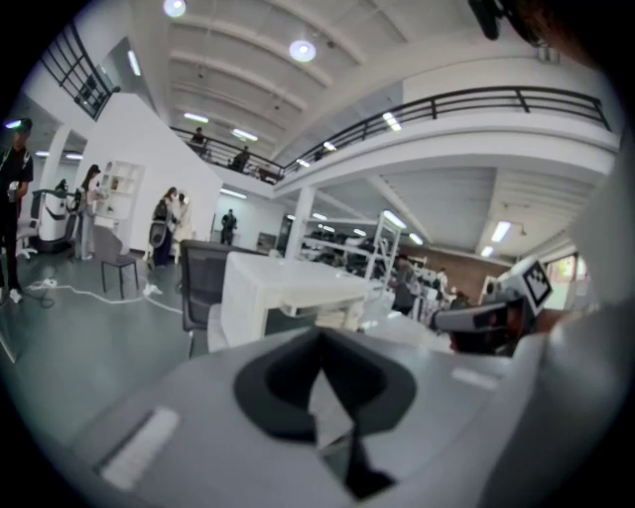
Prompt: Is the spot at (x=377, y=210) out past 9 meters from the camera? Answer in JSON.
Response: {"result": false}

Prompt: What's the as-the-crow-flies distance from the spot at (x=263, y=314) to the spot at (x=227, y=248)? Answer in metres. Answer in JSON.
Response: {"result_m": 0.6}

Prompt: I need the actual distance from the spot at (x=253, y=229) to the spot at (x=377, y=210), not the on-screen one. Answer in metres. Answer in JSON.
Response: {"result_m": 4.7}

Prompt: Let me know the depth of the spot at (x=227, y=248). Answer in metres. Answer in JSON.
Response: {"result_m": 0.7}

